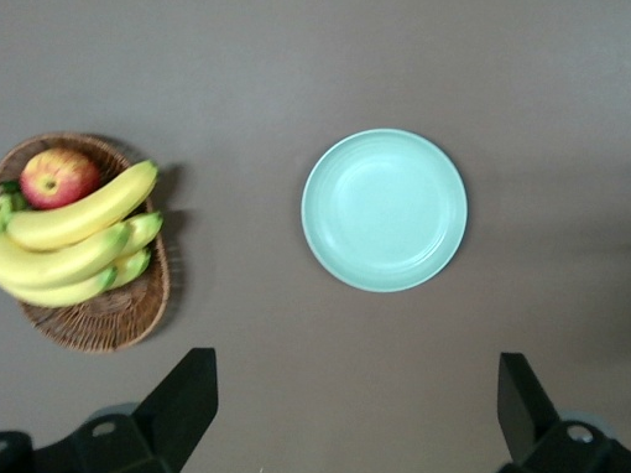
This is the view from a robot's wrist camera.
How much reach is still needed along the approach axis to get level with the plate at x=382, y=196, in m? Roughly is fine. 0.44 metres.
Aligning with the plate at x=382, y=196. Lateral correction? Vertical correction, in m? Roughly is fine. 0.00 metres to the right, 0.03 metres up.
